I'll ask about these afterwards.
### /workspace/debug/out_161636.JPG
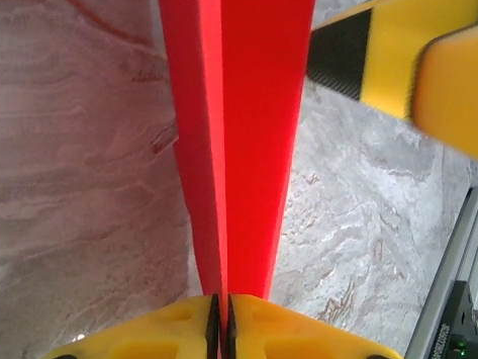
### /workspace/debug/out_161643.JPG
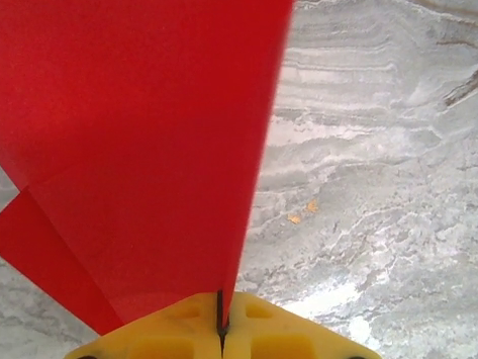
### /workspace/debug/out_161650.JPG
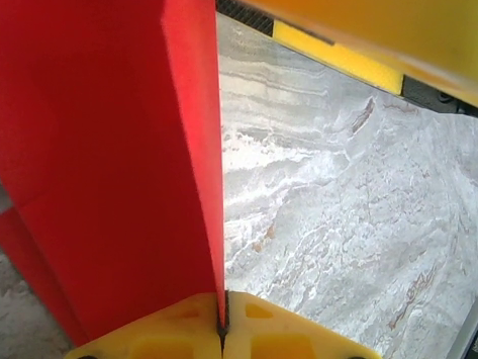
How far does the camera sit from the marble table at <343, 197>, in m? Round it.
0.17 m.

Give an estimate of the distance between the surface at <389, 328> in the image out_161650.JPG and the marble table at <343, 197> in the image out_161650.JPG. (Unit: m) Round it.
0.09 m.

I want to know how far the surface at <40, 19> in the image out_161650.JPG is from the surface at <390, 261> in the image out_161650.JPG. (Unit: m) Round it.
0.20 m.

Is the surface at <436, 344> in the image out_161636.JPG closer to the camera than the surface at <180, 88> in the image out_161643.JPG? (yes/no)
No.

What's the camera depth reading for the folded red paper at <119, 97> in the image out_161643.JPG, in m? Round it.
0.10 m.

